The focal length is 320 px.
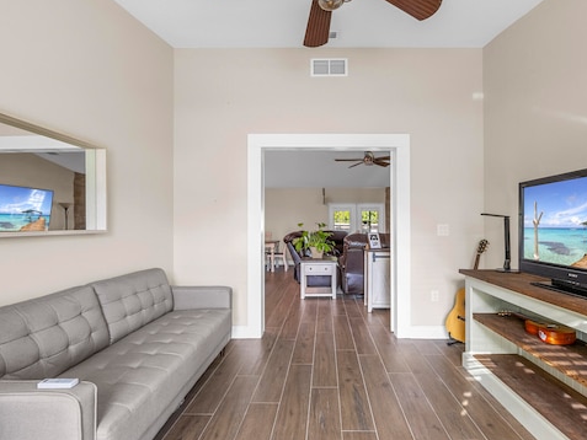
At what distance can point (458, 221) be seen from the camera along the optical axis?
3.16 m

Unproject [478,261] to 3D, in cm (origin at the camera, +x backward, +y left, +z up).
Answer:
(-293, -181, -41)

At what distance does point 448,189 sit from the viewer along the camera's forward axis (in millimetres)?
3182

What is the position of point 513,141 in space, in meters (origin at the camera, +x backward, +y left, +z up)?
(-2.69, -1.97, 0.69)

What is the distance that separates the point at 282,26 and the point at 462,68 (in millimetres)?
1851

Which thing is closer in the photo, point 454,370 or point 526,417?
point 526,417

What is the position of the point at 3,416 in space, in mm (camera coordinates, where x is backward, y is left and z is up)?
(-1136, 953, -655)

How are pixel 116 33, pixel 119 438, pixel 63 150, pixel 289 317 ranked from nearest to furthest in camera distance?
1. pixel 119 438
2. pixel 63 150
3. pixel 116 33
4. pixel 289 317

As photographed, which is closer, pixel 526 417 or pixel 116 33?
pixel 526 417

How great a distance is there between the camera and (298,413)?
6.47ft

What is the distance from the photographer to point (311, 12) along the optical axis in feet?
6.75

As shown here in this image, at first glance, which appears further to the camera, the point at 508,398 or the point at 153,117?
the point at 153,117

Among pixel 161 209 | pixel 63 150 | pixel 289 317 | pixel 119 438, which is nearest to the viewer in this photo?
pixel 119 438

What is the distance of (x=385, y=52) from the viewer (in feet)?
10.7

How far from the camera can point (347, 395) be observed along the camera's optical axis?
2.15 m

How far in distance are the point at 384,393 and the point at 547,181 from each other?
179cm

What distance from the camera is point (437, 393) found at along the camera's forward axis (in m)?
2.11

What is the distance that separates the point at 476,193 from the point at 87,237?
3446 mm

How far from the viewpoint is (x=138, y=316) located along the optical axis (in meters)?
2.44

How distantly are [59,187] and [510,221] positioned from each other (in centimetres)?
350

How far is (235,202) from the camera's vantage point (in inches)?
136

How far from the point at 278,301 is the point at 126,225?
9.08ft

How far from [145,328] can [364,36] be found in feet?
10.4
